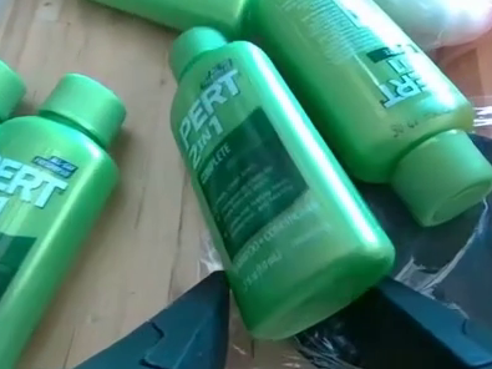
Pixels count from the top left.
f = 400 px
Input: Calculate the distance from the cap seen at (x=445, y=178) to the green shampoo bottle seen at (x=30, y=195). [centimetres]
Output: It's about 11.0 centimeters.
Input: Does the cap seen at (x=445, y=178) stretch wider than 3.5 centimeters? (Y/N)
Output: N
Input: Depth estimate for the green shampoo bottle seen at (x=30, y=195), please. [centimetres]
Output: The depth is 10.7 centimeters.
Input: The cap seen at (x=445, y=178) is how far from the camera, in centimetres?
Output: Its depth is about 10.3 centimeters.
